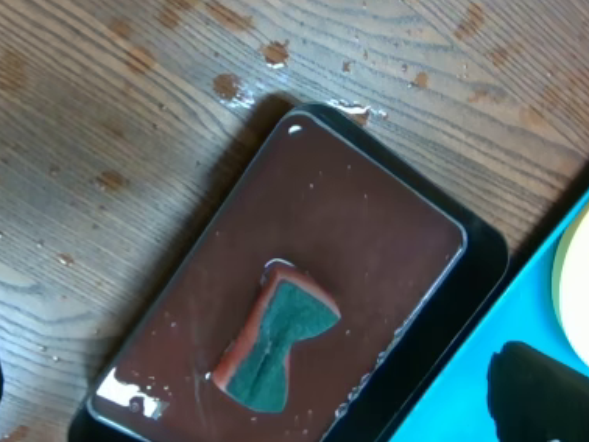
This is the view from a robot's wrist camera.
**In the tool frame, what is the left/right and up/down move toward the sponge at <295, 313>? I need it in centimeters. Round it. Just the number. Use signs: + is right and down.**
[3, 15]

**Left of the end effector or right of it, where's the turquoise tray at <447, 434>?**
right

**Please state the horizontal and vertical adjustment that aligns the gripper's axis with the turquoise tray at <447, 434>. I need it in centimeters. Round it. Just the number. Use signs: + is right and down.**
[16, 28]

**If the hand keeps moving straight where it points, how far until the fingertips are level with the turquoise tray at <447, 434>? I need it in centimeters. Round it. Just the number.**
20

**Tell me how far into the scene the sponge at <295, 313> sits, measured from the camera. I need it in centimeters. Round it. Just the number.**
33

